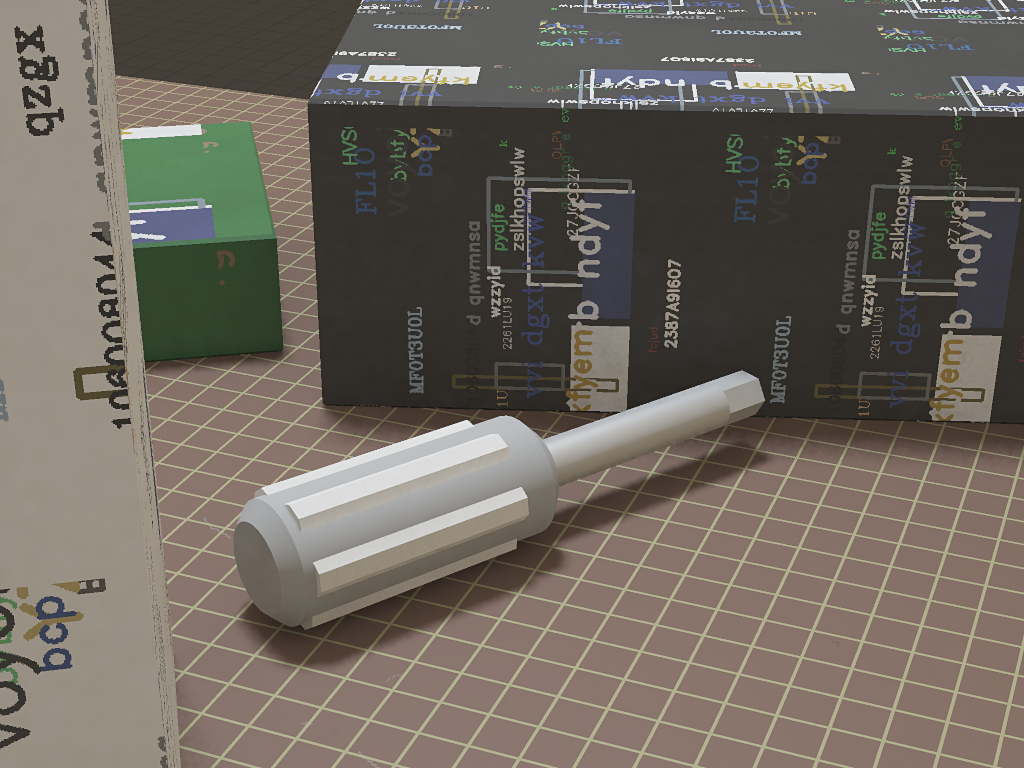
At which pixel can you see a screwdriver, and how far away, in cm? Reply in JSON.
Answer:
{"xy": [443, 501], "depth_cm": 29.3}

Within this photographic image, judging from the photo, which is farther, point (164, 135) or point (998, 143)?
point (164, 135)

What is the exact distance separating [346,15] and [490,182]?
3.028 meters

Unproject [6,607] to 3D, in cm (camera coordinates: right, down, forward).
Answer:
(-5.1, 2.2, 17.3)

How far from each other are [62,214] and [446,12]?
0.251m

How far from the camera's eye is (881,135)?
332 mm

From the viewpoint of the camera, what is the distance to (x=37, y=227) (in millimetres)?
156

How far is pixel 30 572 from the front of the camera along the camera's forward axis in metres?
0.171

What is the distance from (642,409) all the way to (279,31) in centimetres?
295.4

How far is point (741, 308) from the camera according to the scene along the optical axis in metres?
0.350

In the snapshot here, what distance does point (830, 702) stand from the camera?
27.3 centimetres

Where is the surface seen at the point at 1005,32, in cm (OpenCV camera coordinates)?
(10.9, -7.8, 38.2)

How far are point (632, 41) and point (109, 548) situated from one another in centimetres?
23.1

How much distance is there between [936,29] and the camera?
38.4cm

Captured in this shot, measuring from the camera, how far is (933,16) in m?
0.394

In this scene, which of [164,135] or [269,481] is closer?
[269,481]

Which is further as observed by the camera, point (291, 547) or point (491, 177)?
point (491, 177)

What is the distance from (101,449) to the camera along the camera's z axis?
16.7 cm
